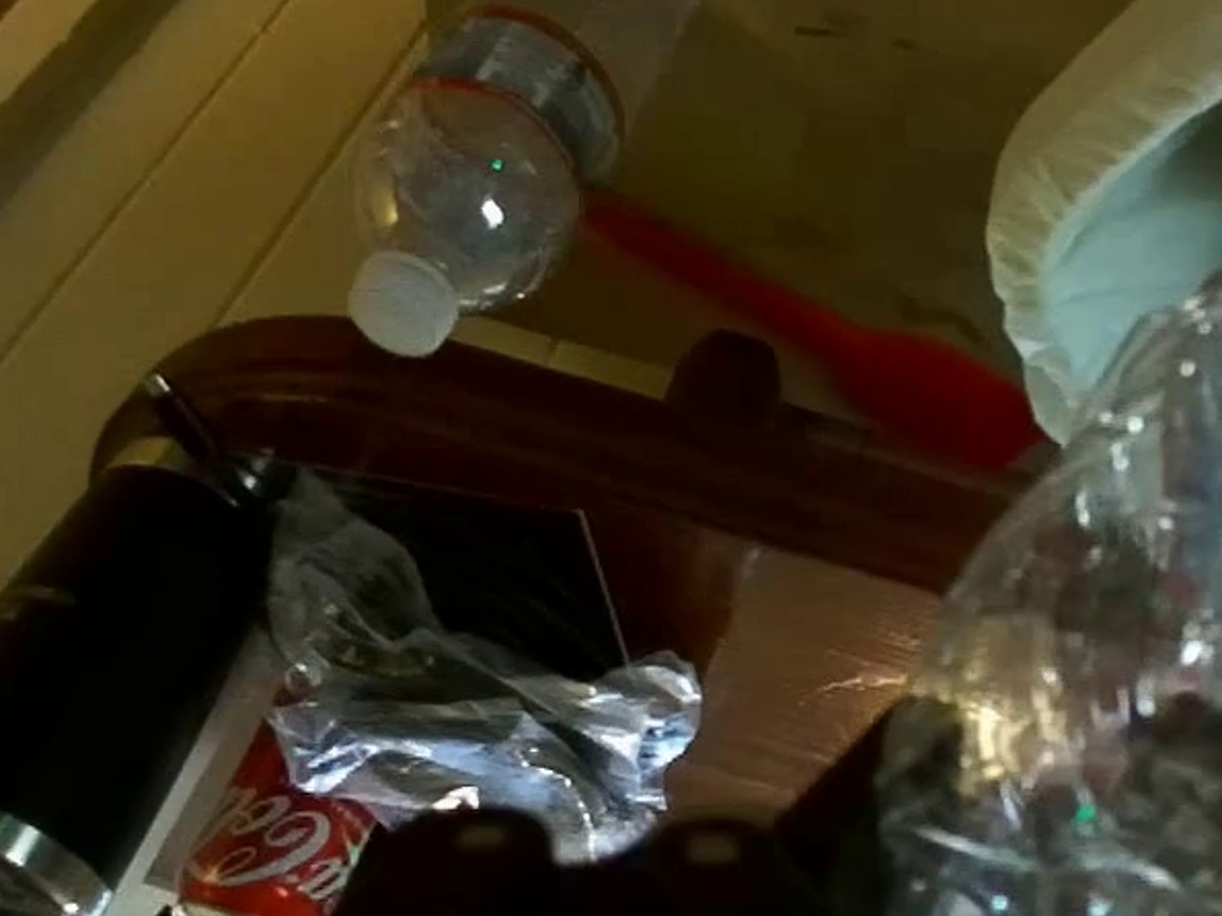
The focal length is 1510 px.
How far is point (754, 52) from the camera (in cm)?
54.3
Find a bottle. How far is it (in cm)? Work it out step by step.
Position in the image: (500, 132)
Edges: (433, 52), (609, 169)
Apparent size = sqrt((609 - 433)**2 + (169 - 52)**2) = 211 px
Physical size ~ 5.8 cm
Distance = focal length * physical size / apparent size = 1510 * 5.8 / 211 = 41.5 cm
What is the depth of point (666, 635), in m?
0.58
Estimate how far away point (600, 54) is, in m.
0.45
